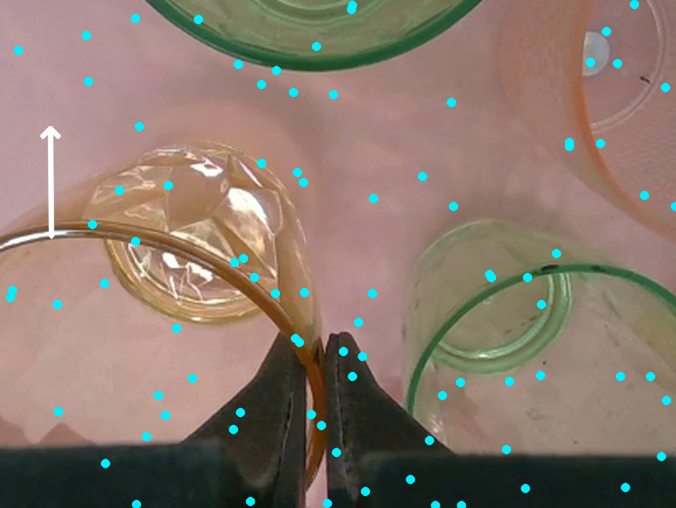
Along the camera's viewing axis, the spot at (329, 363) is 5 inches out.
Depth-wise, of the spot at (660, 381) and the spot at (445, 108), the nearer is the spot at (660, 381).
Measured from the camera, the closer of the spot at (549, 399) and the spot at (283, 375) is the spot at (283, 375).
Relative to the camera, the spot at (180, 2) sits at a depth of 5 inches.
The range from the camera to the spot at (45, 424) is 6 inches.
